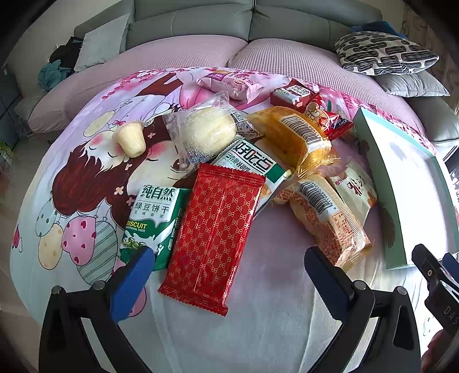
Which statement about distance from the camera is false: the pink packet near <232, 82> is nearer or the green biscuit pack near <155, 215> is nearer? the pink packet is nearer
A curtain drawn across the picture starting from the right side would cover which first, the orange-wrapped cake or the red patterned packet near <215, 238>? the orange-wrapped cake
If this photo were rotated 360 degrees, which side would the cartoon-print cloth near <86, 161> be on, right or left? left
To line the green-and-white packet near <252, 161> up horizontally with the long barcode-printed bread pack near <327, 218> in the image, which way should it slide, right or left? right
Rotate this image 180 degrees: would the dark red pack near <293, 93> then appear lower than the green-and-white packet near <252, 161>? yes
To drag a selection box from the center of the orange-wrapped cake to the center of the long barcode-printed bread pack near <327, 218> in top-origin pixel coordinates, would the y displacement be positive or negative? positive
